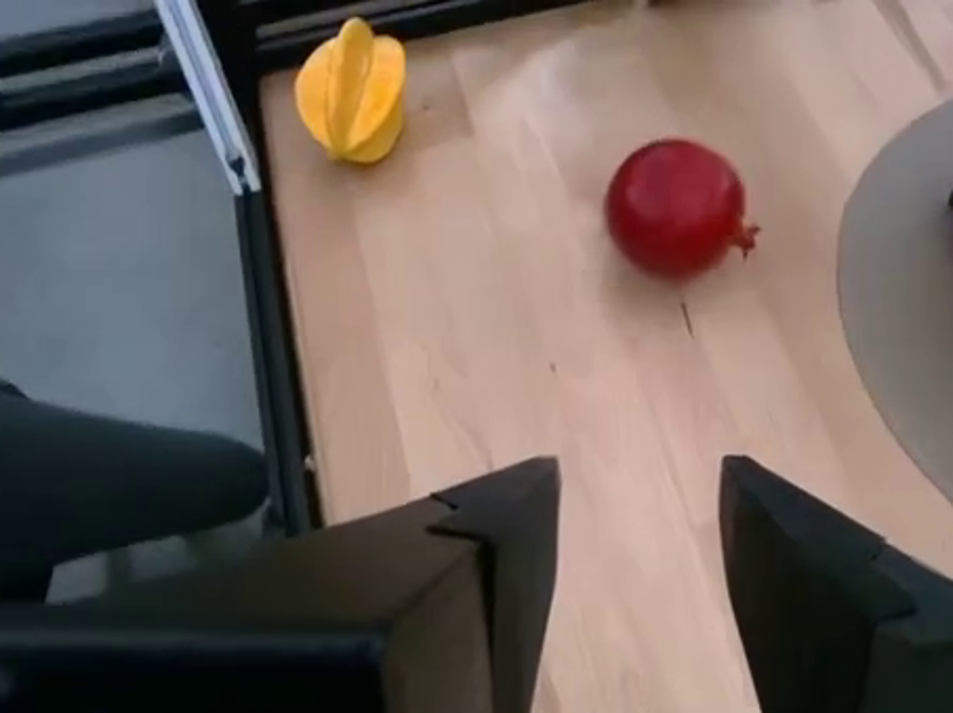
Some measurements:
Question: 7 in of clearance, enough for the fruit near (674,202)?
Answer: Yes.

Question: Need depth of the fruit near (674,202) from the camera. Use a full sentence.
Answer: The distance between the camera and the fruit near (674,202) comes out to 14.3 in.

